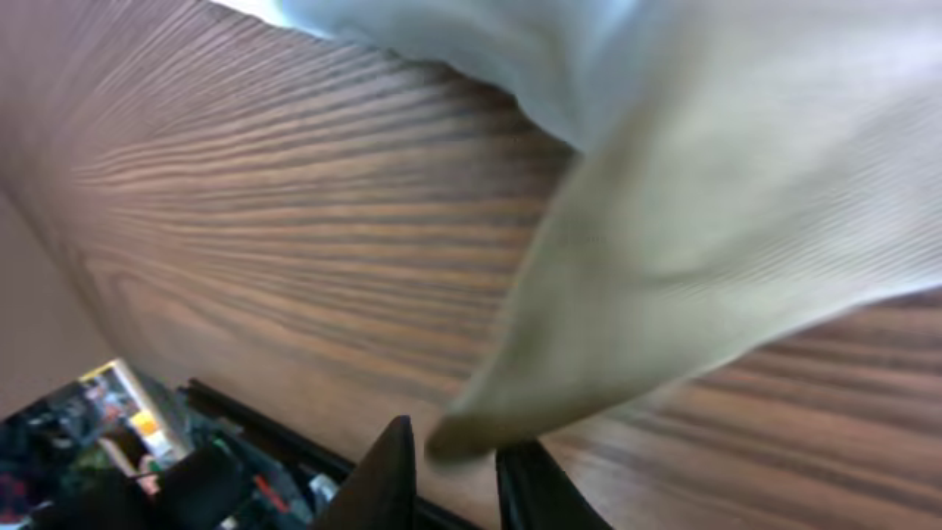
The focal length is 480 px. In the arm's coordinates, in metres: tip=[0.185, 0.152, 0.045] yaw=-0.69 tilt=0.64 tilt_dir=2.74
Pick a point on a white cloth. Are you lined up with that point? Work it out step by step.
White cloth: at (744, 220)
Going straight down, the gripper lands at: (577, 305)
Error right in the picture: about 0.031 m
Error up in the picture: about 0.035 m
Picture right, in the arm's axes = (cos(yaw), sin(yaw)) = (cos(-0.69), sin(-0.69)) = (0.771, -0.637)
Picture up, in the arm's axes = (-sin(yaw), cos(yaw)) = (0.637, 0.771)
Move = error right * picture right + error up * picture up = 0.031 * (0.771, -0.637) + 0.035 * (0.637, 0.771) = (0.046, 0.007) m
Target = tip + move = (0.185, 0.152) + (0.046, 0.007) = (0.231, 0.159) m
Length of the move = sqrt(0.046^2 + 0.007^2) = 0.047 m
Lined up (within 0.02 m)? 0.047 >= 0.02, so no
